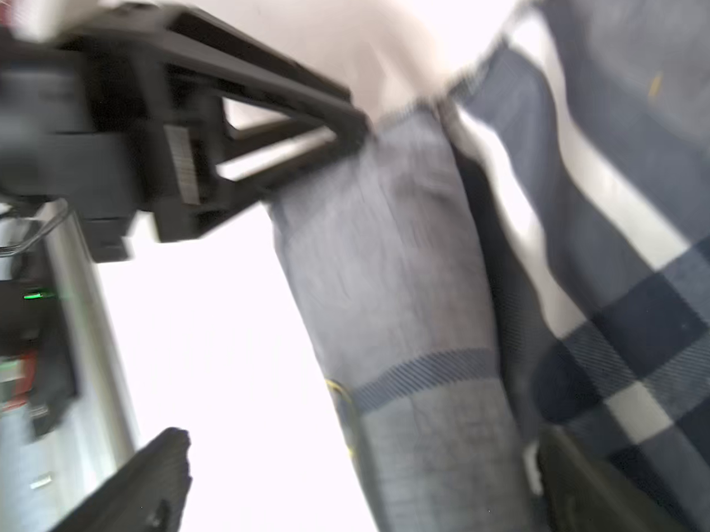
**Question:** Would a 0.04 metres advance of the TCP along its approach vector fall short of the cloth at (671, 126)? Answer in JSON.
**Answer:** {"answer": true}

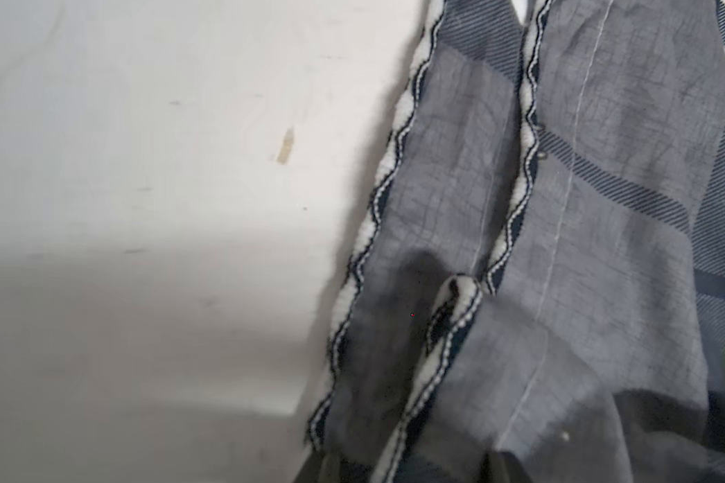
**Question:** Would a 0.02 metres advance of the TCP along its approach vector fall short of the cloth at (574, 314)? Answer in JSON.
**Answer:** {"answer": true}

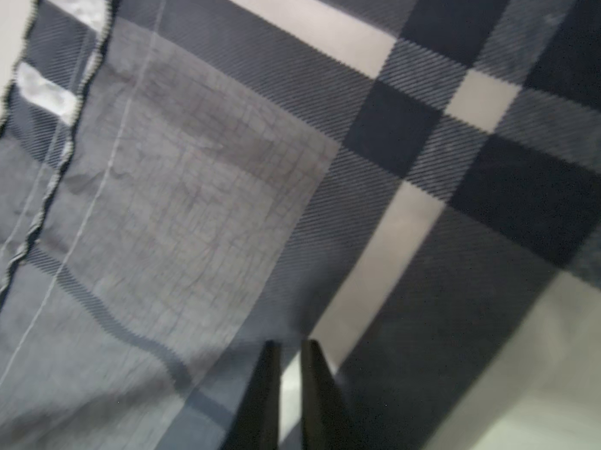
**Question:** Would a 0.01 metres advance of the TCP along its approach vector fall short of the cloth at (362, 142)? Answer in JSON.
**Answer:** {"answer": true}

